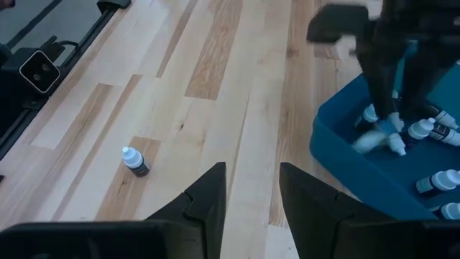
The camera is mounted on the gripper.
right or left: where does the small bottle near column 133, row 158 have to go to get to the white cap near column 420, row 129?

right

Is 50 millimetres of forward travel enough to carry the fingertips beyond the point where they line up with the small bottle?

no

